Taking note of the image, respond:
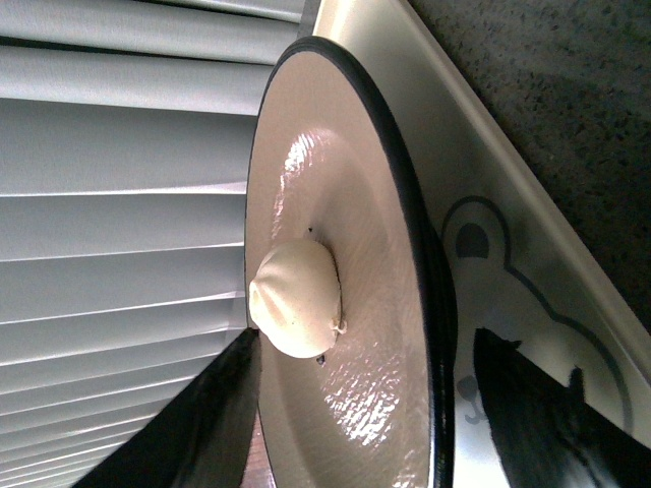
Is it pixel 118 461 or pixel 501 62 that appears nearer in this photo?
pixel 118 461

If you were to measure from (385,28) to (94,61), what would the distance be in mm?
215

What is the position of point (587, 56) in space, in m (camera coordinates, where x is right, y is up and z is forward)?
(0.058, 0.042, 0.088)

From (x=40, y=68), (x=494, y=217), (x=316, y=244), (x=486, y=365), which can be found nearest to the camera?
(x=486, y=365)

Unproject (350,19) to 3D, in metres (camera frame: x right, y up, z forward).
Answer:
(0.012, 0.109, 0.191)

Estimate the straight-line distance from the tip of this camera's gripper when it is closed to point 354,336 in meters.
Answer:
0.073

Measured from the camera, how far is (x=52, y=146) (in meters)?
0.338

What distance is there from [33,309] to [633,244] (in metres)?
0.645

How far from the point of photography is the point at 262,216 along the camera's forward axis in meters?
0.244

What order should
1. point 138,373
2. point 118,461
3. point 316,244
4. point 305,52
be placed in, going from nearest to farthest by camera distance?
1. point 118,461
2. point 305,52
3. point 316,244
4. point 138,373

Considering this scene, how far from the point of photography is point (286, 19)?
27.1cm

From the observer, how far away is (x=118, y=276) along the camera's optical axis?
0.544 m

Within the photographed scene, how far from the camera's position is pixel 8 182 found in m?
0.338

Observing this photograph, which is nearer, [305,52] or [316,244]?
[305,52]

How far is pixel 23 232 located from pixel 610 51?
1.636 ft

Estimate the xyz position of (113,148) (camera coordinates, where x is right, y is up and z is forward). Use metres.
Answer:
(-0.187, 0.088, 0.354)

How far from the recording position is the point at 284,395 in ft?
0.774

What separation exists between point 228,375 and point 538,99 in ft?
0.323

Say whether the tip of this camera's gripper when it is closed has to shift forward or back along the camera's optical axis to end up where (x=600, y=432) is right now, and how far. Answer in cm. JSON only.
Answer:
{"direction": "back", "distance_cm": 3.4}

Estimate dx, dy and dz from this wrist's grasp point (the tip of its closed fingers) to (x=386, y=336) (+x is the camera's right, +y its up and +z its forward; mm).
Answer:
(14, -9, 47)

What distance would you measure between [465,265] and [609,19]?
0.070 meters

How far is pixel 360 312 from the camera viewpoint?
0.165 meters

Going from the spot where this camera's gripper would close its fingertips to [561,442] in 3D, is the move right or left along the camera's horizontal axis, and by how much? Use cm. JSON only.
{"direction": "right", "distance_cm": 3.6}

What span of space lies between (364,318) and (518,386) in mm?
83

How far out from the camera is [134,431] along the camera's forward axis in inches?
2.57

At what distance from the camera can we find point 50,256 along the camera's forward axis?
434mm
